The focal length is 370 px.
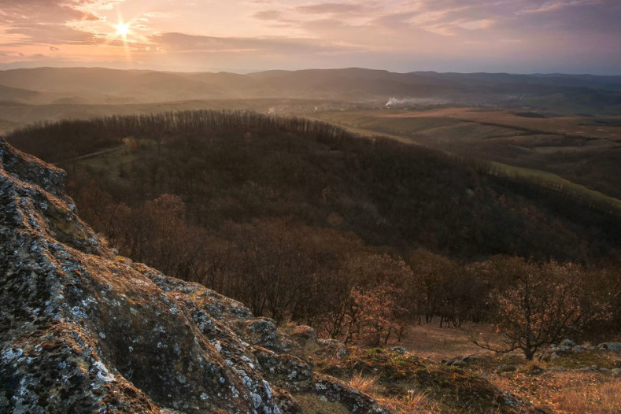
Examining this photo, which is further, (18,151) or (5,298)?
(18,151)

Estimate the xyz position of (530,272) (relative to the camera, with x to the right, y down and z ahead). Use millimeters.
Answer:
(19706, 5883, 35288)

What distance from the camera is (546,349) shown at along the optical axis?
83.2 ft

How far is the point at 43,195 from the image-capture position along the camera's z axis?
7.36 meters

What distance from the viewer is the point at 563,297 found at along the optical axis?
26.1 m

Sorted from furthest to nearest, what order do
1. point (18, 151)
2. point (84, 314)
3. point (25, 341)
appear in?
point (18, 151), point (84, 314), point (25, 341)

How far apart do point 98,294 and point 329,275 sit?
3357 centimetres

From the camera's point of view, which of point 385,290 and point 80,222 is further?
point 385,290

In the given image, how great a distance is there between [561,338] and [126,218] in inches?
1655

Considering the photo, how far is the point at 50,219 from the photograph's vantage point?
7161 mm

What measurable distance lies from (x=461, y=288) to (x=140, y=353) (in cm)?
4408

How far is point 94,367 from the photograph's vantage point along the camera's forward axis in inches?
158

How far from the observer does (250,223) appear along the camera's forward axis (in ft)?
235

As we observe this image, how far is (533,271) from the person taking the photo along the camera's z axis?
36.4 metres

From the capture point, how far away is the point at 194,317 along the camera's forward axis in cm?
814

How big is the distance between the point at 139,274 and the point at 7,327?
8.73 ft

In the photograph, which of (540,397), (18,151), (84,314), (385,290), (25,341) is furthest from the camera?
(385,290)

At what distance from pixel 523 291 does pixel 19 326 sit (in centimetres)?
3014

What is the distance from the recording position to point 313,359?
12420 millimetres

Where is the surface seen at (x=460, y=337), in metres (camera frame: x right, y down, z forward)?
(13.36, 11.70, 34.98)

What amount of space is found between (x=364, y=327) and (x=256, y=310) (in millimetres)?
10242

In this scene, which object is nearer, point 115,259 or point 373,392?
point 115,259

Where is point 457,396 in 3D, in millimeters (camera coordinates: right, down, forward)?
(4237, 5515, 11413)
